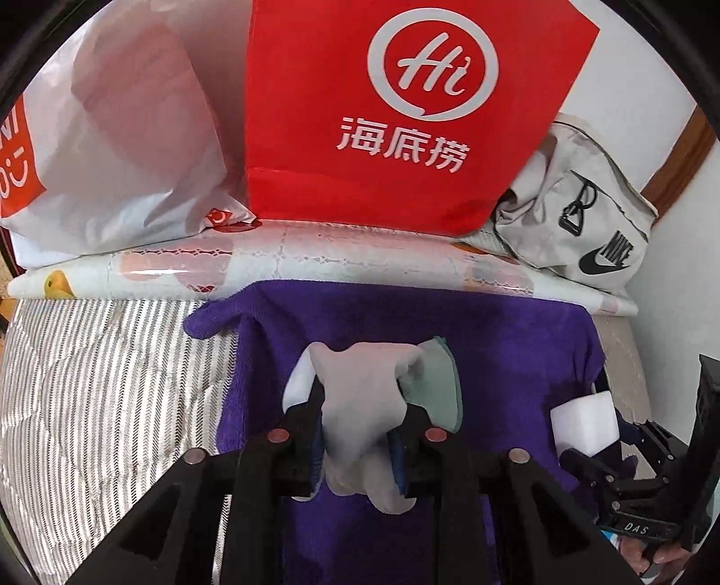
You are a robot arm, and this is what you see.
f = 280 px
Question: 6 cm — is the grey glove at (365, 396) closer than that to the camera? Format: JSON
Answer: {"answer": false}

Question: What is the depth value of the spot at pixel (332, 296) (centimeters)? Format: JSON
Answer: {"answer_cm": 16.1}

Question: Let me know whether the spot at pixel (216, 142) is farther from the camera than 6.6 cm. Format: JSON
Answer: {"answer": true}

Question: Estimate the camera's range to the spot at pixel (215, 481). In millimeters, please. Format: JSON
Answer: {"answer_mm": 60}

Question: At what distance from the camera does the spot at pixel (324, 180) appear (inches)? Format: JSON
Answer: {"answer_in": 7.5}

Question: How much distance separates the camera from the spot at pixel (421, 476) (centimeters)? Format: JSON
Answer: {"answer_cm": 6.4}

